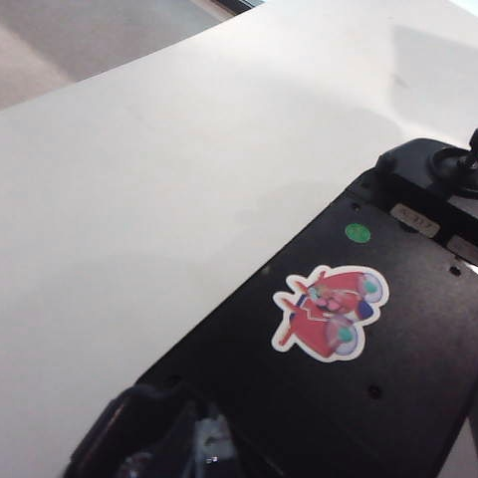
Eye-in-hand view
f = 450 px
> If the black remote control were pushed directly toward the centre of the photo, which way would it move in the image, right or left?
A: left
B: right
A
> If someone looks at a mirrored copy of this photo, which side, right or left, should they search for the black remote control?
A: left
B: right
A
